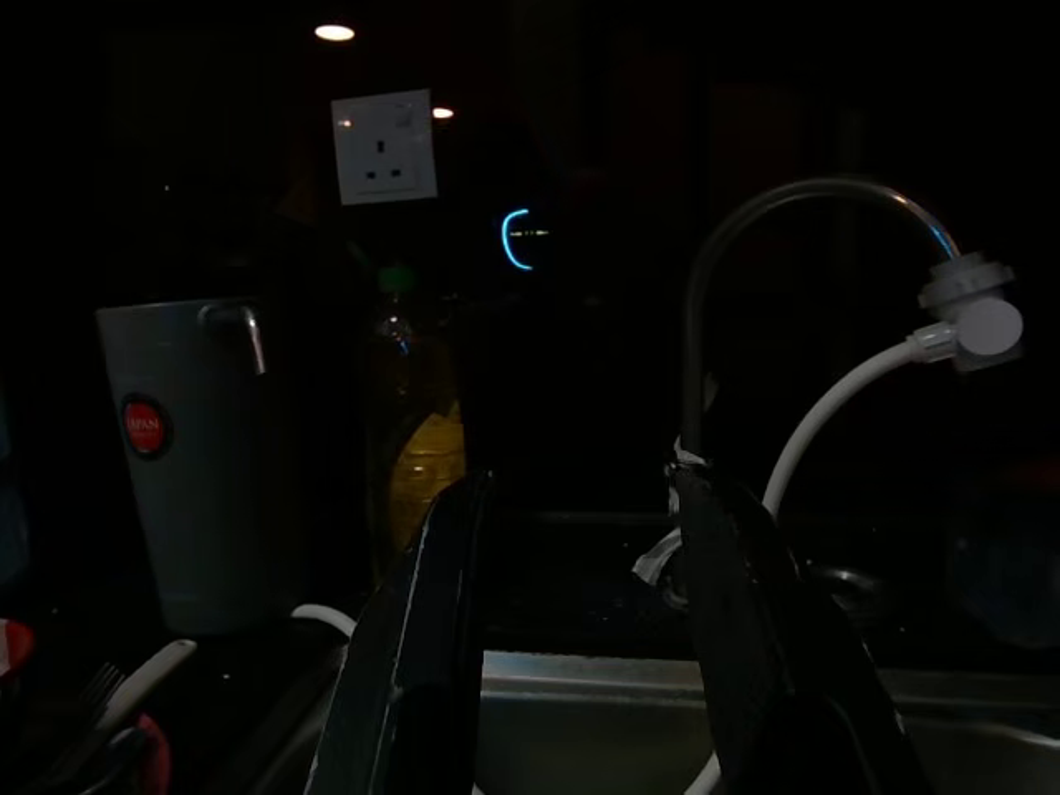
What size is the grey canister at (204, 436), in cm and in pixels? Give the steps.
Real span ≈ 23.3 cm
Endpoints: (177, 302), (243, 629)
Apparent span = sqrt((243 - 177)^2 + (629 - 302)^2) = 334 px
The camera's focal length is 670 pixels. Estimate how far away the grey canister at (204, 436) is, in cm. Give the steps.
Distance from the camera = focal length * real span / apparent span = 670 * 23.3 / 334 = 46.7 cm
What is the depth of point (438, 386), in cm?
48.9
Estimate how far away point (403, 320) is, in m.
0.482
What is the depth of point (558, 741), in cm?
44.8
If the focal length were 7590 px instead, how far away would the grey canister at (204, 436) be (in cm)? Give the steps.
Distance from the camera = focal length * real span / apparent span = 7590 * 23.3 / 334 = 529.5 cm
